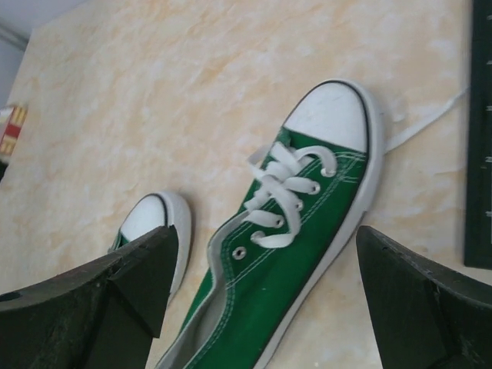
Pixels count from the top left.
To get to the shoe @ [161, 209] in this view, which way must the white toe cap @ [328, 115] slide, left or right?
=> Left.
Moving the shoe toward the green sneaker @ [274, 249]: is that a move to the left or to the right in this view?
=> Right.
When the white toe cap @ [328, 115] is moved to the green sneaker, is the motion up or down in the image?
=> Down.
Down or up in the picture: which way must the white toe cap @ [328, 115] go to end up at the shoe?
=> Down.
